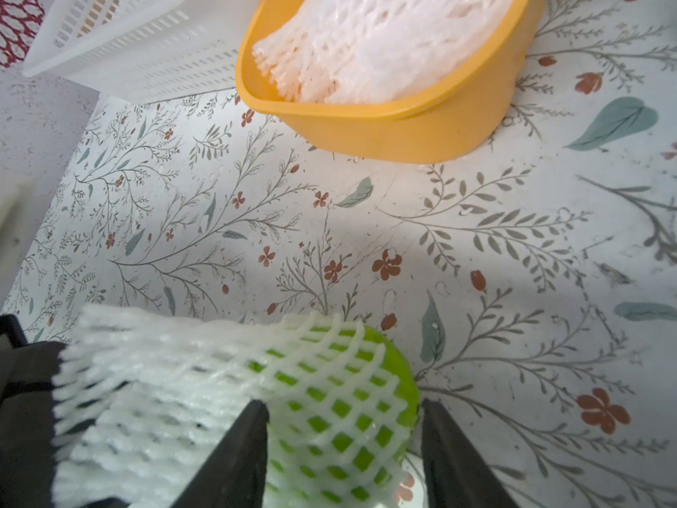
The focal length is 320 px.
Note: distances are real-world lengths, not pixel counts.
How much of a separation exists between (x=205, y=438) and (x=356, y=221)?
13.2 cm

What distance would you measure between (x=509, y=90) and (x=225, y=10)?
0.173 meters

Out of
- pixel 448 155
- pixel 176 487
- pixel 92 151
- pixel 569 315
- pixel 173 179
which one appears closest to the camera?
pixel 176 487

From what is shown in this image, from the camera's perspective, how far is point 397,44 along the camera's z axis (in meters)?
0.132

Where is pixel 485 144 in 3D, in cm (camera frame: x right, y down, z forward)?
(8.0, -5.6, 17.1)

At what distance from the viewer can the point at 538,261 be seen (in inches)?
5.72

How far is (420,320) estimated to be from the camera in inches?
6.50

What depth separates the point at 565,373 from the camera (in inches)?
5.13

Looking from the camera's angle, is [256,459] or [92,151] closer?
[256,459]

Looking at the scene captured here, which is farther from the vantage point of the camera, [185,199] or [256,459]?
[185,199]

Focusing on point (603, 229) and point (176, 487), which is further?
point (603, 229)

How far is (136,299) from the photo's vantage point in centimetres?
30.2

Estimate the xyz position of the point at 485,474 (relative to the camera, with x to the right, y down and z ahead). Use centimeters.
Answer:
(3.1, 4.3, 6.9)

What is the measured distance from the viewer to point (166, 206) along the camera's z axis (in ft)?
1.050

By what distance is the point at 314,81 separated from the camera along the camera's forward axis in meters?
0.165

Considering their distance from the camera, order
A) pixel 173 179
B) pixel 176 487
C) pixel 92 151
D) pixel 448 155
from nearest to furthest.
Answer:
pixel 176 487
pixel 448 155
pixel 173 179
pixel 92 151

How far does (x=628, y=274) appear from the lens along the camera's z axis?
0.128m

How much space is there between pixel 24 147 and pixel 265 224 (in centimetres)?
54.0

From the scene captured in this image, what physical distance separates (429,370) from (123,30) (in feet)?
0.899

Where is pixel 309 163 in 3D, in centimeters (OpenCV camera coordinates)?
(-2.1, -6.3, 23.6)

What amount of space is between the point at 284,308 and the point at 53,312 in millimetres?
343

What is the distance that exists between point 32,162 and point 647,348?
753 mm

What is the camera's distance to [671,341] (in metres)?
0.117
